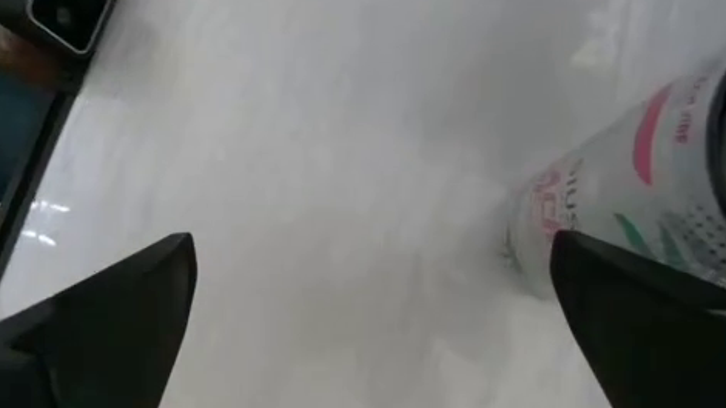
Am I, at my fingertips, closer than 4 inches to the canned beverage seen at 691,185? Yes
